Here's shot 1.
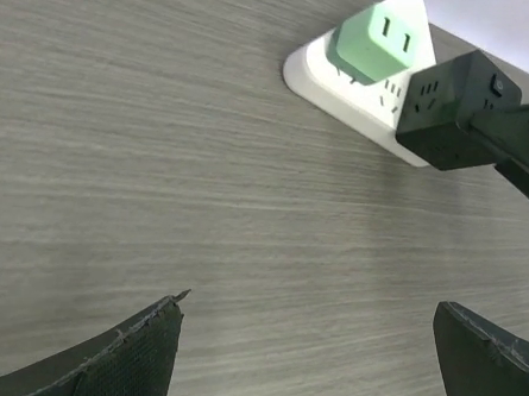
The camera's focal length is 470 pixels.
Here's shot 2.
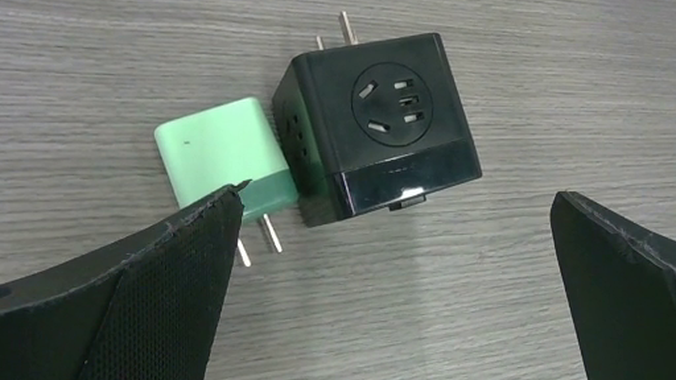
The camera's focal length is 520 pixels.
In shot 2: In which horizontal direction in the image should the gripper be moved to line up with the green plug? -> left
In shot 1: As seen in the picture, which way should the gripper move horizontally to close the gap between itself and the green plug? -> right
